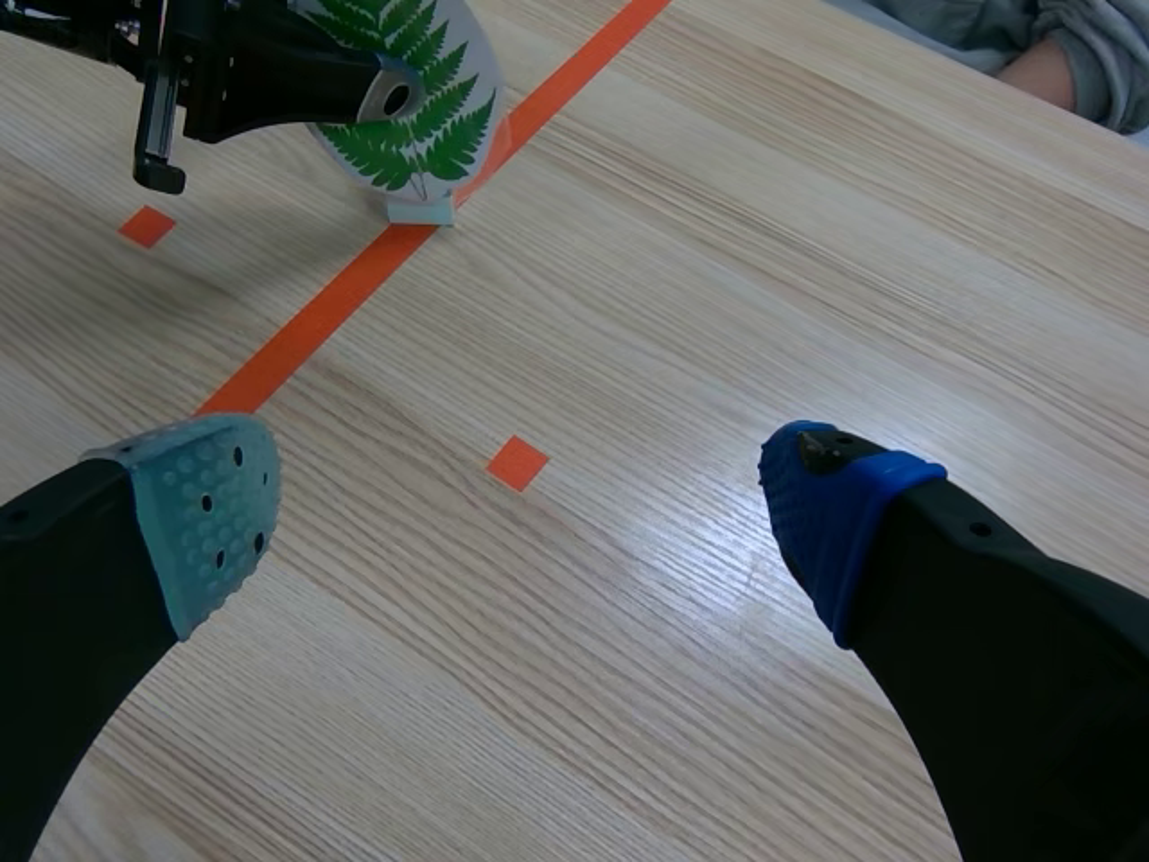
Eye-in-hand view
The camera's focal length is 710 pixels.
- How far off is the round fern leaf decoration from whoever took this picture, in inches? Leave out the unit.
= 12.2
